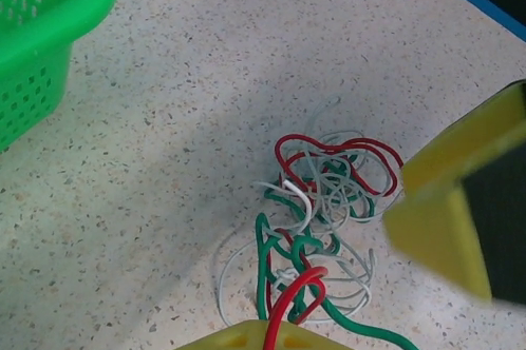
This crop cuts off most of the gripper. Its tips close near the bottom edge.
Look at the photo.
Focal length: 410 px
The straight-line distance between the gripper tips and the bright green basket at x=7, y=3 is 25.8 centimeters.
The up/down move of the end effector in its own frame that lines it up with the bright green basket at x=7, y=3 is 6.3 centimeters up.
